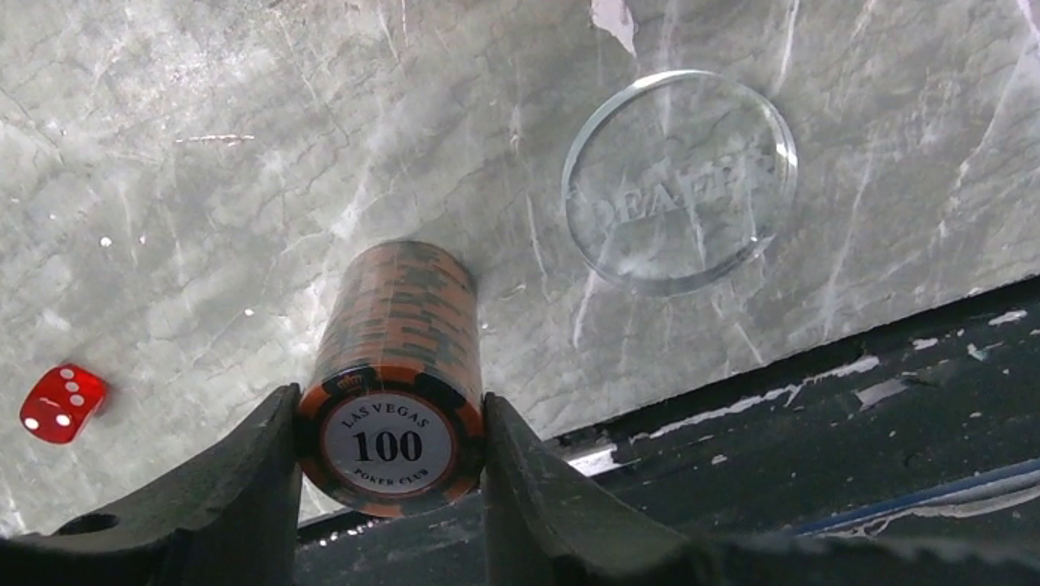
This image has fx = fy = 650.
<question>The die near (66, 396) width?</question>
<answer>2.4 centimetres</answer>
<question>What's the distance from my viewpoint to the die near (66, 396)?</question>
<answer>19.7 centimetres</answer>
